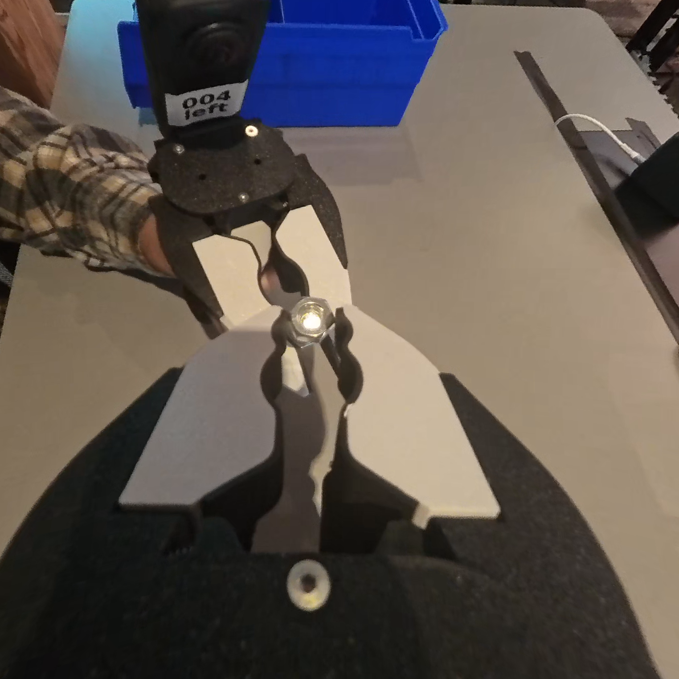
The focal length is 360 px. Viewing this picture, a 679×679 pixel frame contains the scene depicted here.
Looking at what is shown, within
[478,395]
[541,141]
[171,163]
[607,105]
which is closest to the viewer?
[171,163]

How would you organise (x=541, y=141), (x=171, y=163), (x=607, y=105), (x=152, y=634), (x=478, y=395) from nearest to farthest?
(x=152, y=634) < (x=171, y=163) < (x=478, y=395) < (x=541, y=141) < (x=607, y=105)

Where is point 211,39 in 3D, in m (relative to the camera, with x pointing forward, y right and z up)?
(0.125, -0.047, 0.109)

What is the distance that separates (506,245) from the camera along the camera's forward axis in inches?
14.70

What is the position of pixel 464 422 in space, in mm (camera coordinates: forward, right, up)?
(83, 27, -18)

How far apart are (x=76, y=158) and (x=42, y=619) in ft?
1.007

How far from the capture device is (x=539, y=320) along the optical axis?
13.53 inches

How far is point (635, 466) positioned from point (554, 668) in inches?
13.14

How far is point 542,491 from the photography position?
0.230 feet

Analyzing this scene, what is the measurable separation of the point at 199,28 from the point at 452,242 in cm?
29.3

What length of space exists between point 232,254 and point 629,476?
33.7cm

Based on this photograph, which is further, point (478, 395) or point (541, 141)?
point (541, 141)

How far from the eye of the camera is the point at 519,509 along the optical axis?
66mm

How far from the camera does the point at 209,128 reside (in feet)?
0.604

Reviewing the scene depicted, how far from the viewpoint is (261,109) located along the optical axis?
0.364 m

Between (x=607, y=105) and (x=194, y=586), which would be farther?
(x=607, y=105)

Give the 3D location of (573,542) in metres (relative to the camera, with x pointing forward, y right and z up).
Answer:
(0.062, 0.038, -0.033)

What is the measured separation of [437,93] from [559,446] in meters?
0.422

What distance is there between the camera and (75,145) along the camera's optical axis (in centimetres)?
25.0

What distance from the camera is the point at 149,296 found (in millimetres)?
293

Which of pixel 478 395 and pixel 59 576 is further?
pixel 478 395

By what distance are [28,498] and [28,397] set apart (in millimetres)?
71

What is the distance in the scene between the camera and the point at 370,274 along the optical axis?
1.101ft
